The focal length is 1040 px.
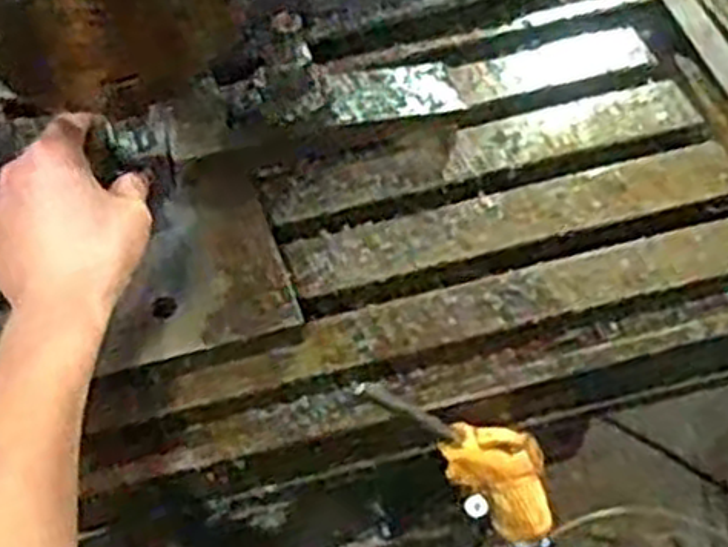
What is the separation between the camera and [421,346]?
52.9cm

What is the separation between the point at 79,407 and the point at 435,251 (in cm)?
22.3

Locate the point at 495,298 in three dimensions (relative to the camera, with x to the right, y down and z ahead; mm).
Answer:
(64, 12, 546)

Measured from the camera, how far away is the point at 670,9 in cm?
67.8

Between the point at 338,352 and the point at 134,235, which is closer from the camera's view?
the point at 134,235

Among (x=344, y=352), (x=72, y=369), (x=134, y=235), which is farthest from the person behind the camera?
(x=344, y=352)

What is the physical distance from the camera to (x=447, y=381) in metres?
0.534

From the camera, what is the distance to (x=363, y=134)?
0.606 meters

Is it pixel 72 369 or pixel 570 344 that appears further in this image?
pixel 570 344

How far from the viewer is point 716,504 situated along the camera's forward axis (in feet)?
4.790

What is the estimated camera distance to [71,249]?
45.0 centimetres

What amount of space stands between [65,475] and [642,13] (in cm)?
47.8

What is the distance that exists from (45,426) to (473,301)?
0.242m

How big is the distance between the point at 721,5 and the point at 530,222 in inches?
8.53

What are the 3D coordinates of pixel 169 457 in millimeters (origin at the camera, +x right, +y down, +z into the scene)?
(-94, 88, 499)

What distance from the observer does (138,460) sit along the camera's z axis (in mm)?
492

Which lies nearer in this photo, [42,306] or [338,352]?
[42,306]

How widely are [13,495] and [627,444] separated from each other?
1216 mm

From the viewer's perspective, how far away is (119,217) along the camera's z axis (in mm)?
473

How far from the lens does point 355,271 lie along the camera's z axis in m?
0.554

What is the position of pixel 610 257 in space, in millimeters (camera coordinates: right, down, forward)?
(122, -9, 560)

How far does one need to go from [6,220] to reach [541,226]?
278 millimetres

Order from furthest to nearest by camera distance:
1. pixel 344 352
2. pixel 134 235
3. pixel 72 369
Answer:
pixel 344 352, pixel 134 235, pixel 72 369
